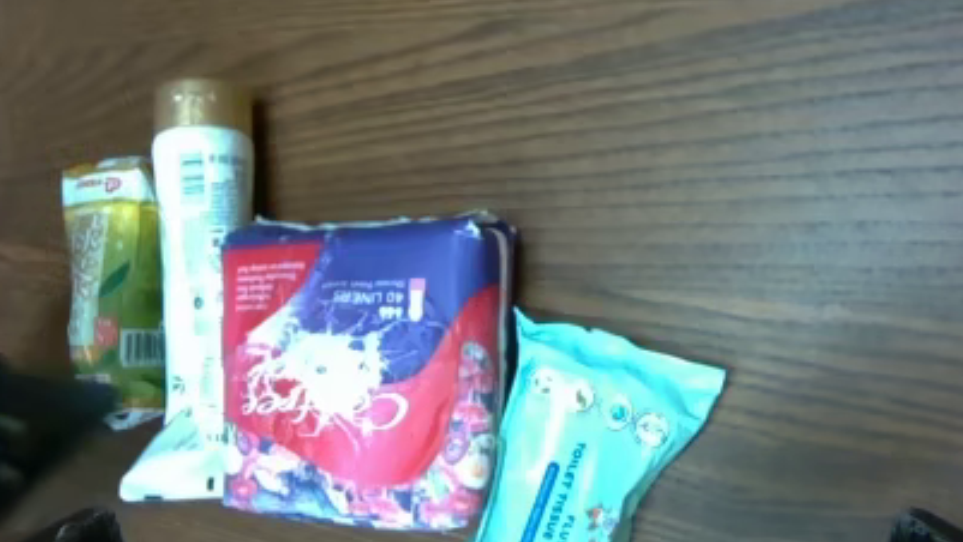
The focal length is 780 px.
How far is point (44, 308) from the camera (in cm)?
47.3
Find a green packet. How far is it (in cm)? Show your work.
Pixel: (109, 188)
Opposite edges: (109, 159), (119, 427)
Size in pixels = √((119 - 109)² + (427 - 159)²) = 268 px
True size ≈ 13.8 cm
Distance = focal length × true size / size in pixels = 780 × 13.8 / 268 = 40.2 cm
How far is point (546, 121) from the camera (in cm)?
34.7
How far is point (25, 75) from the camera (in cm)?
49.5
